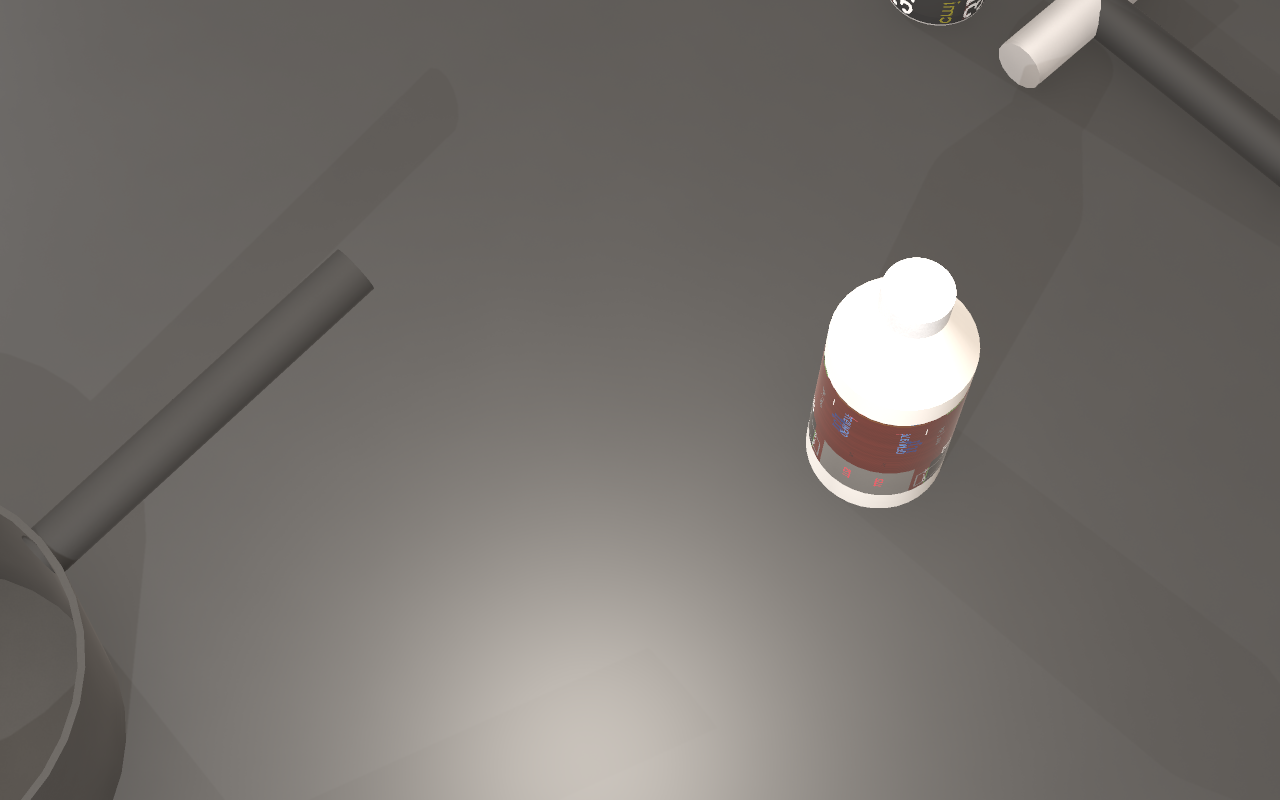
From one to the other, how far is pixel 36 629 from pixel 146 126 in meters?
0.263

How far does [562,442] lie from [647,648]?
0.106 m

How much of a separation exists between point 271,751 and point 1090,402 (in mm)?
404

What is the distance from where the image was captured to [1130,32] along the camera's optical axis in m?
1.061

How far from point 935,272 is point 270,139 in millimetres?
364

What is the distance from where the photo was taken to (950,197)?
3.427 ft

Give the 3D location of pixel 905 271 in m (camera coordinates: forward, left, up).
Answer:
(0.858, -0.106, 0.051)

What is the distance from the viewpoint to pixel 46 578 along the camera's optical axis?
2.959ft

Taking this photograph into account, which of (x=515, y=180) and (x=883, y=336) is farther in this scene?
(x=515, y=180)

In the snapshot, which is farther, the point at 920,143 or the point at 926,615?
the point at 920,143

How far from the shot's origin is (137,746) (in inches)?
36.04

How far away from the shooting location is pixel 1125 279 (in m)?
1.027

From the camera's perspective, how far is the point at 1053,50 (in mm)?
1056

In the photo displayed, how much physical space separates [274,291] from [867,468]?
29.4cm

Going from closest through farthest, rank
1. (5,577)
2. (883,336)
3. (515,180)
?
(883,336) → (5,577) → (515,180)

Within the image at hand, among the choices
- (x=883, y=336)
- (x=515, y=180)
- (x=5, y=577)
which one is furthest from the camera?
(x=515, y=180)

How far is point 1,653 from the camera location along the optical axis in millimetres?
928

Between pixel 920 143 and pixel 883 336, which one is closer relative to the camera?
pixel 883 336

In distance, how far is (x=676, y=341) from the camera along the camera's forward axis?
1007mm

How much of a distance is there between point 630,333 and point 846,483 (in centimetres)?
12.9

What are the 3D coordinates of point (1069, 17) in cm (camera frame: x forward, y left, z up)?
(106.1, -21.2, 18.9)

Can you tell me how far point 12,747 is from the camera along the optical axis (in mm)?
910

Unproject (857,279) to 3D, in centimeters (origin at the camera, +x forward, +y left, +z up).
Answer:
(102.3, -10.4, 5.7)
